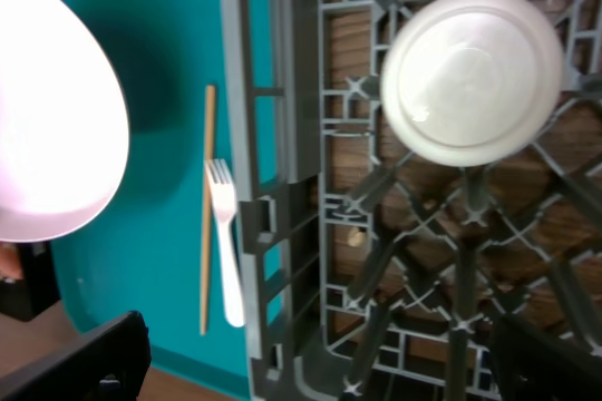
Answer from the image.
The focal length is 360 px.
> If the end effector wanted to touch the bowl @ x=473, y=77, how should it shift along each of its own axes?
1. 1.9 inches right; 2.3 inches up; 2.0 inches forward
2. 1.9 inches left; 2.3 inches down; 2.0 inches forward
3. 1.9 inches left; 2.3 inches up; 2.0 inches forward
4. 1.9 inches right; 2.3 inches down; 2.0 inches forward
1
